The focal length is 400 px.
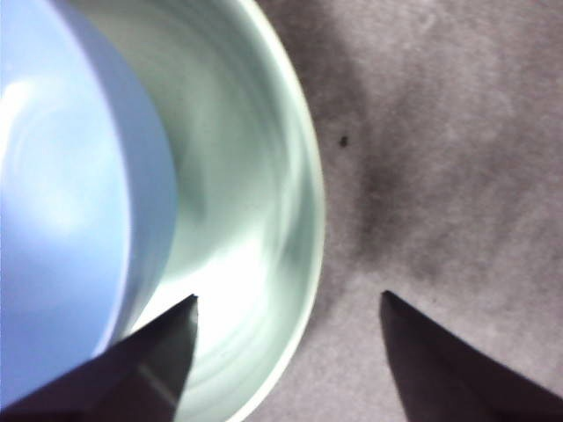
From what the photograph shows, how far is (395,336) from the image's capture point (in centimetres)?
10.6

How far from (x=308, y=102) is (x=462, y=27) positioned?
2.03 inches

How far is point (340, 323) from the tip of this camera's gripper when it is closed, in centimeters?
3.2

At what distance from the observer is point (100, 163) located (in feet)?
0.489

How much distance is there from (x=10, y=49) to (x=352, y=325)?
16.2 centimetres

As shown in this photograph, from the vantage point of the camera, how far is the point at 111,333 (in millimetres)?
93

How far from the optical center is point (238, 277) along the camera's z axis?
0.153m

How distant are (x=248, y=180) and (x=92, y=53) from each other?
6.8cm

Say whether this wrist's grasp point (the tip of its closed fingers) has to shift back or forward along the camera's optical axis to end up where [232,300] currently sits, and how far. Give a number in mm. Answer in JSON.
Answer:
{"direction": "forward", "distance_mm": 33}

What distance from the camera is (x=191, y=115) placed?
0.148 meters

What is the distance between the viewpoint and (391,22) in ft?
0.411

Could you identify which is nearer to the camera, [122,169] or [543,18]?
[122,169]

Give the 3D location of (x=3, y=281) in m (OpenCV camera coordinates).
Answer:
(-0.109, 0.028, 0.153)

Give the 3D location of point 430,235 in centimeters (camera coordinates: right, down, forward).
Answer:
(4.7, 0.8, 13.3)

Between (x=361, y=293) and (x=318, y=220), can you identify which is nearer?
(x=318, y=220)

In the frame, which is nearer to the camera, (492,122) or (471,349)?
(471,349)

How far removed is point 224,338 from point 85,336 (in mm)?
51

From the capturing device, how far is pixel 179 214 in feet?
0.510

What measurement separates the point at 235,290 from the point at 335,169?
6.1 cm

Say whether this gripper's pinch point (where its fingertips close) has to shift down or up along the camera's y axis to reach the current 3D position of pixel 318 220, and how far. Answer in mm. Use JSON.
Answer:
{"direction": "up", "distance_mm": 27}

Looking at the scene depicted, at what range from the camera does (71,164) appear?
0.504ft

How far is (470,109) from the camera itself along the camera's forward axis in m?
0.124

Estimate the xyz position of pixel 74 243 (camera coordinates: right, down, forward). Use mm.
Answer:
(-84, 13, 156)

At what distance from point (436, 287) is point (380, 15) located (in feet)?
0.298

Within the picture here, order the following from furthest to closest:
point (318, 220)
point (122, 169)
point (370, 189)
point (370, 189), point (318, 220), point (122, 169)

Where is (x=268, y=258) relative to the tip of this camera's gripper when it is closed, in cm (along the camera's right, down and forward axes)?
(-0.8, -1.1, 2.4)

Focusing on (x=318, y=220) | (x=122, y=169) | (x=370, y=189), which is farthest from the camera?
(x=370, y=189)
